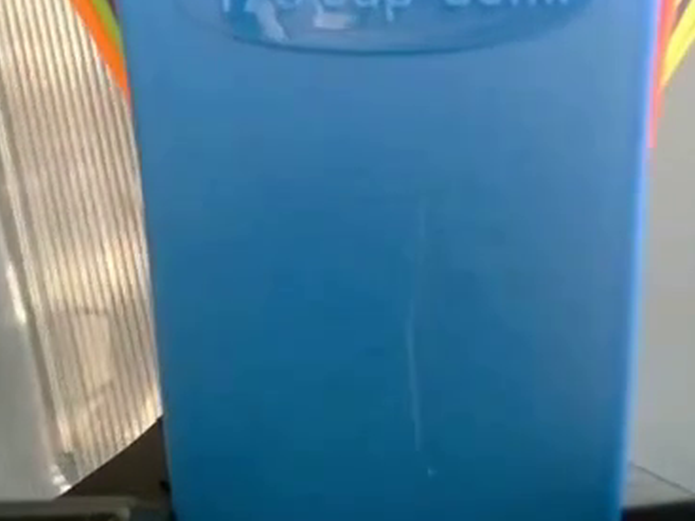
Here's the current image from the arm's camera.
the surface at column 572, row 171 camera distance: 5.4 cm
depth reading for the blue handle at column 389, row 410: 5.6 cm
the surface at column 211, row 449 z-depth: 5.5 cm
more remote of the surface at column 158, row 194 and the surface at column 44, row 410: the surface at column 44, row 410
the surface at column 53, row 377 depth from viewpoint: 22.2 cm
